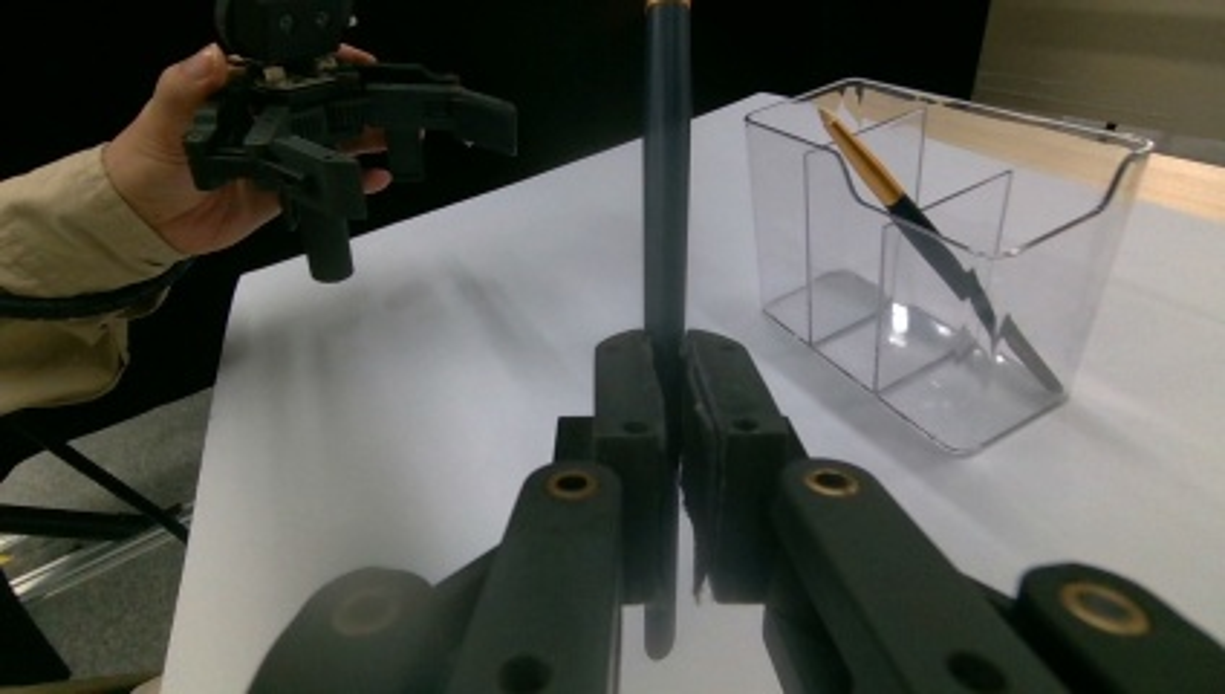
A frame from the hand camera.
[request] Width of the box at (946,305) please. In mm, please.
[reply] ~128 millimeters
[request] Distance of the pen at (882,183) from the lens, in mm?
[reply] ~201 millimeters
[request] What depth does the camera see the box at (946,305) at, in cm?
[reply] ~19.9 centimeters
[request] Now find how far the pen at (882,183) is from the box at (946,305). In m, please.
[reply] ~0.044 meters
